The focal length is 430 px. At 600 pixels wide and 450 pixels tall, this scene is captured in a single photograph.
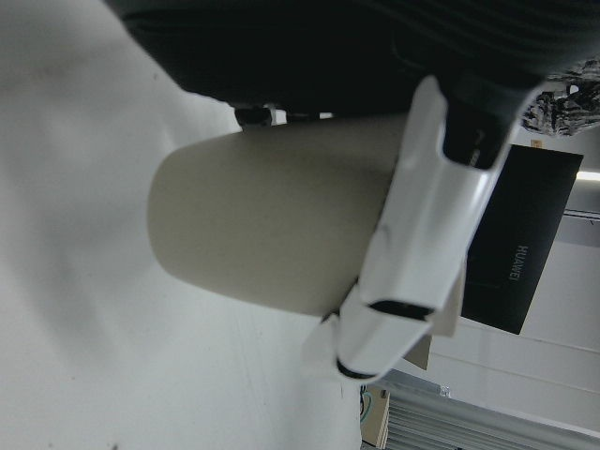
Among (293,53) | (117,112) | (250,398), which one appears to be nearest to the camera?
(293,53)

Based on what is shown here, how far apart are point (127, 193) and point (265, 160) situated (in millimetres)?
146

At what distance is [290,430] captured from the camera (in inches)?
24.06

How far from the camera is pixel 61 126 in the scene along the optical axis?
199mm

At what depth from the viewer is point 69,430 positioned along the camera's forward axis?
232mm

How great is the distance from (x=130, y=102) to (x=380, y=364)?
0.653ft

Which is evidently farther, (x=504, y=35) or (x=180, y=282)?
(x=180, y=282)

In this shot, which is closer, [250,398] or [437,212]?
[437,212]

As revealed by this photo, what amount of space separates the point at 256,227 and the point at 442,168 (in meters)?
0.06

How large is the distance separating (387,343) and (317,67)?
0.07m

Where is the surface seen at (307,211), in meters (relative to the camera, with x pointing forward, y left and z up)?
(0.119, -0.002, 0.003)

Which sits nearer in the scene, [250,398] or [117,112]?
[117,112]

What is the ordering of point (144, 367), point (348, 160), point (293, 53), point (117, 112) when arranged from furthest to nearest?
point (144, 367) > point (117, 112) > point (348, 160) > point (293, 53)

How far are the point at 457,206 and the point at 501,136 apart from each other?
1.5 centimetres

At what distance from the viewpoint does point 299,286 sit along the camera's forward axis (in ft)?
0.41

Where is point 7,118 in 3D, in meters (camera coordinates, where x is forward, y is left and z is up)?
(0.175, 0.120, 0.042)

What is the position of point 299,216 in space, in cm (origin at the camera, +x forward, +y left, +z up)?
(12.0, 0.1, 0.2)

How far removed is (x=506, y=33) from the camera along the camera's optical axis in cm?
7.0

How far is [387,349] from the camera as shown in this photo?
10.3cm

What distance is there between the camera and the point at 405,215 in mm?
87

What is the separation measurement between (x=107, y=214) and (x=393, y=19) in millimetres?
200

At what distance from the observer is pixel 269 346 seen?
1.597 feet

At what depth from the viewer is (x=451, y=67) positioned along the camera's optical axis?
77mm
